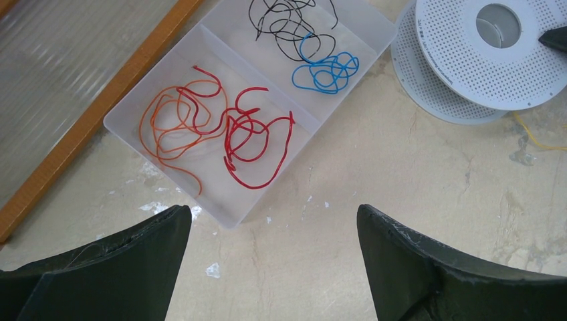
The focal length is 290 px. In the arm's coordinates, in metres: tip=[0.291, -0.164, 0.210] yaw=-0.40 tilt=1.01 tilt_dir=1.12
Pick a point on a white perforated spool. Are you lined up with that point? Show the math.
White perforated spool: pixel (511, 78)
Where the gripper would land if lowered straight down: (267, 213)
Error right in the picture ≈ 0.266 m
Error up in the picture ≈ 0.147 m
Picture right, in the arm's axes = (cos(yaw), sin(yaw)) = (cos(-0.40), sin(-0.40)) = (0.921, -0.389)
Picture up, in the arm's axes = (-sin(yaw), cos(yaw)) = (0.389, 0.921)
Move = error right · picture right + error up · picture up = 0.266 · (0.921, -0.389) + 0.147 · (0.389, 0.921) = (0.302, 0.032) m
New position = tip + move = (0.291, -0.164) + (0.302, 0.032) = (0.593, -0.132) m
Length of the move = √(0.302² + 0.032²) = 0.304 m
Lined up (within 0.02 m)? 0.304 ≥ 0.02, so no
